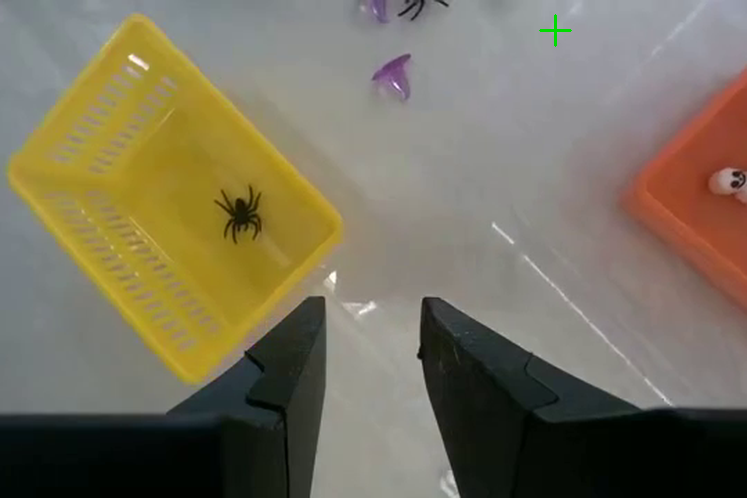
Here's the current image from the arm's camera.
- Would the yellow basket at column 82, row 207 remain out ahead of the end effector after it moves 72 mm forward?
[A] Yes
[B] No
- [A] Yes
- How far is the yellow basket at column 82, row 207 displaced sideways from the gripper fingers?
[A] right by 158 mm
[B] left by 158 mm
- [B] left by 158 mm
